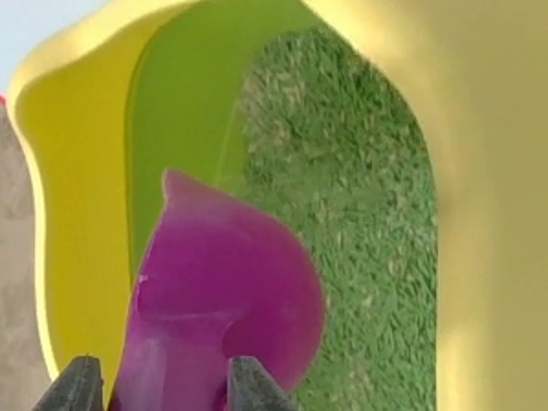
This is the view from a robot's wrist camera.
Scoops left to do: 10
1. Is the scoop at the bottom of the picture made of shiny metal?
No, the scoop is purple and looks like plastic.
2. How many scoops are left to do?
There are 10 scoops left to do.
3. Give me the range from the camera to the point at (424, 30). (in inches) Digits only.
7.8
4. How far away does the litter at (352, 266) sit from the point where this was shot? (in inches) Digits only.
15.9
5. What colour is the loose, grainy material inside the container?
Mostly green
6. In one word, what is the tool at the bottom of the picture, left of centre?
Scoop
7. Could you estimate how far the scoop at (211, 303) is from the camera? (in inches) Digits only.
6.9
